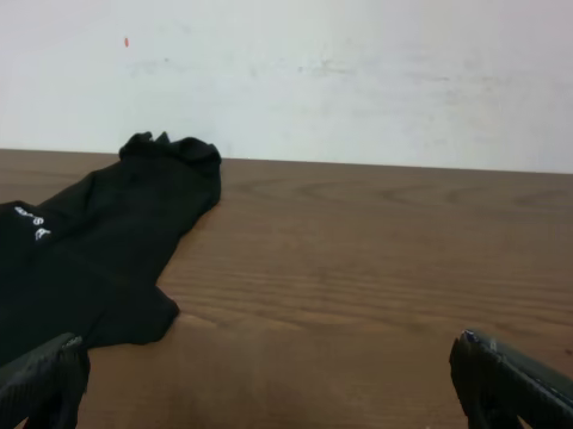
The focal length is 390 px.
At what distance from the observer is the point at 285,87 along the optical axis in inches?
22.07

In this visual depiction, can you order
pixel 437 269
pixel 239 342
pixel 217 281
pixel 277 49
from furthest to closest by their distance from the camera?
pixel 277 49 → pixel 437 269 → pixel 217 281 → pixel 239 342

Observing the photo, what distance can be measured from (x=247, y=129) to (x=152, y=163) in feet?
0.52

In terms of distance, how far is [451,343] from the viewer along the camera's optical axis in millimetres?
320

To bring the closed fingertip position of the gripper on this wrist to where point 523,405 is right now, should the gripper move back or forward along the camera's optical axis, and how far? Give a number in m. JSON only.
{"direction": "back", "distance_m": 0.022}

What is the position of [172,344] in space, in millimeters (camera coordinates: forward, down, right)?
(295, 101, -88)

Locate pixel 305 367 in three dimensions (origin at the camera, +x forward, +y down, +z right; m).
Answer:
(0.288, 0.114, 0.013)

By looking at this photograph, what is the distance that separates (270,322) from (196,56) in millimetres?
390

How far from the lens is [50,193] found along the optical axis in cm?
47.8

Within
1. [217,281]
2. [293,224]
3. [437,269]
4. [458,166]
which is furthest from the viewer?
[458,166]

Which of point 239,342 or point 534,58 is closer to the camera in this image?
point 239,342

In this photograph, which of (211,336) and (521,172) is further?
(521,172)

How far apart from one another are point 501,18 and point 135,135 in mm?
530

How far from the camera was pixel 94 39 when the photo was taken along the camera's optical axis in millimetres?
515

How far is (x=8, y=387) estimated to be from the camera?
0.214 ft

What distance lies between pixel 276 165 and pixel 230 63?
0.16 meters

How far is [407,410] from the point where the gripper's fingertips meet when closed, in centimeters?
21.6

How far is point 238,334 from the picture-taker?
310 mm

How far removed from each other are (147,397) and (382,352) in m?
0.18

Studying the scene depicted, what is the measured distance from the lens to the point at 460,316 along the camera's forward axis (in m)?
0.35

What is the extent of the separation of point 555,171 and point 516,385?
2.333 feet

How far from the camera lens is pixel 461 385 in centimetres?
9.4

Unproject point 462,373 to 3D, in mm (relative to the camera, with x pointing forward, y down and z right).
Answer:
(94, 38, 42)

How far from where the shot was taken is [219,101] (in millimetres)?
566

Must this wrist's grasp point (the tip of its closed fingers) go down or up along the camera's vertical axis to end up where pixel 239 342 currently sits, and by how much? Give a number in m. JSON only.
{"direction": "down", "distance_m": 0.067}

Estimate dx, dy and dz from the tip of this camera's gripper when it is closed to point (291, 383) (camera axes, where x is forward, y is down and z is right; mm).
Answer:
(181, 87, 8)

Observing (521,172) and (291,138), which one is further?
(521,172)
